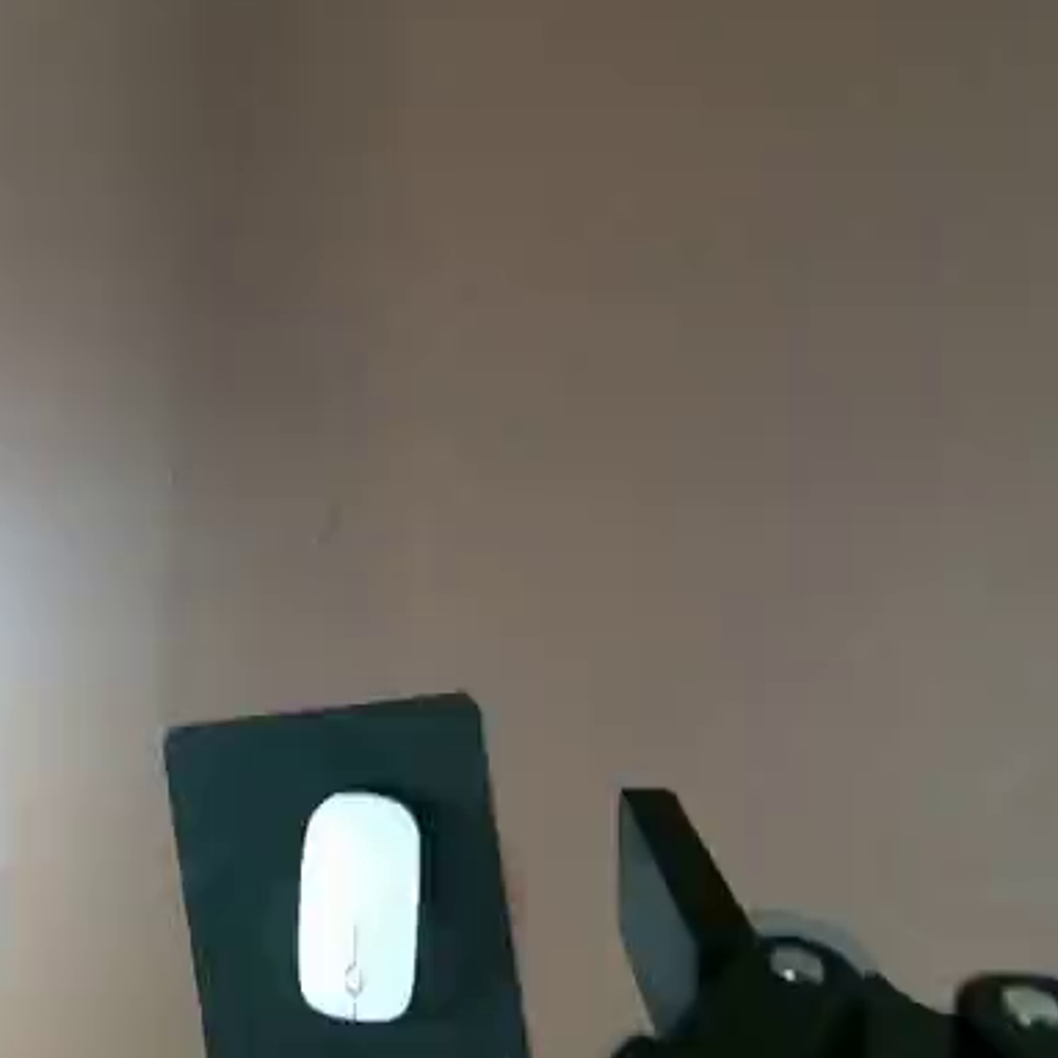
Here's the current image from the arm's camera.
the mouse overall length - 11.3 cm
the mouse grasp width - 5.8 cm
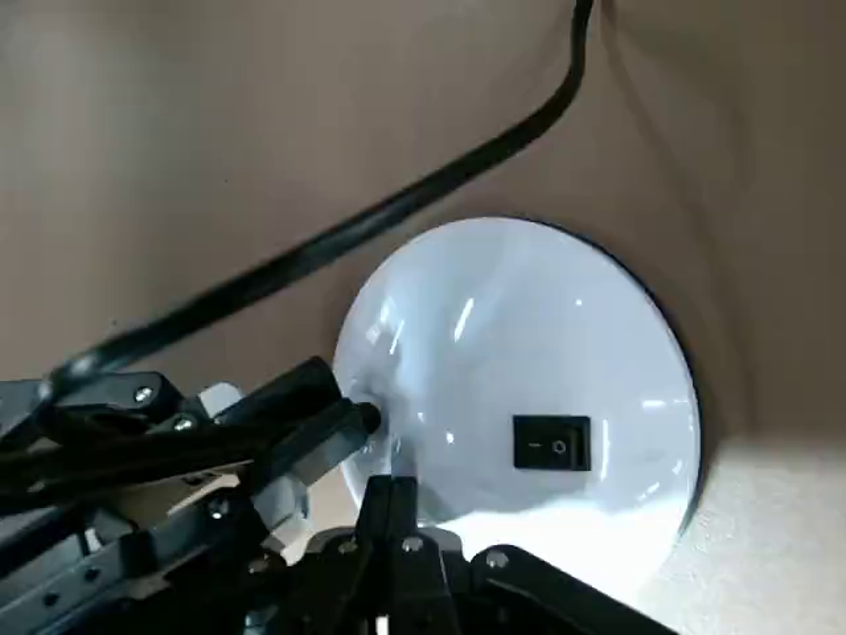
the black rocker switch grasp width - 2.4 cm
